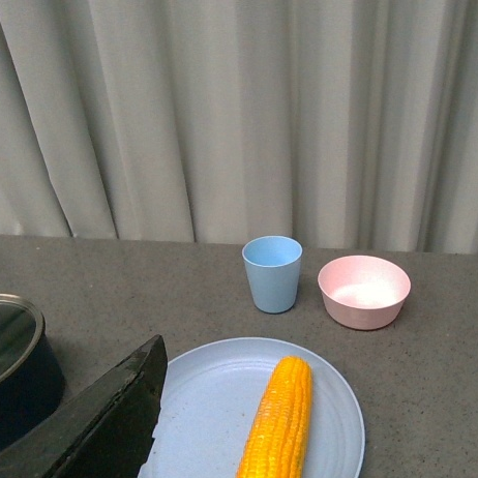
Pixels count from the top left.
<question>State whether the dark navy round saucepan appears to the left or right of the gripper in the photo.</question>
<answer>left</answer>
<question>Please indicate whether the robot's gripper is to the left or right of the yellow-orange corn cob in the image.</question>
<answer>right</answer>
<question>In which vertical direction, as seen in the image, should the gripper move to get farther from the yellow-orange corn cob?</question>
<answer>up</answer>
